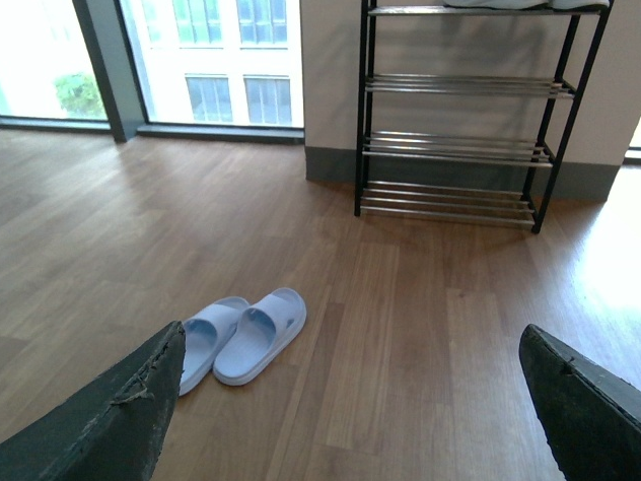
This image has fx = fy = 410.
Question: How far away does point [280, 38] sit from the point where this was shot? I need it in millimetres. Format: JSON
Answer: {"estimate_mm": 1716}

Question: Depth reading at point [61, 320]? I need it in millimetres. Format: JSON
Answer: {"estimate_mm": 860}

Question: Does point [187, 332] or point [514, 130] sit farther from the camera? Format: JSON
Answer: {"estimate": "point [514, 130]"}

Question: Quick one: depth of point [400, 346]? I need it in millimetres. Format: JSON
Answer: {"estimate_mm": 785}

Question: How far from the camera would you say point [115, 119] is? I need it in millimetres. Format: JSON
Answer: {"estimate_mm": 1798}

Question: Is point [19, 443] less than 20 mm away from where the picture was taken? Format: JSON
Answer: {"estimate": false}

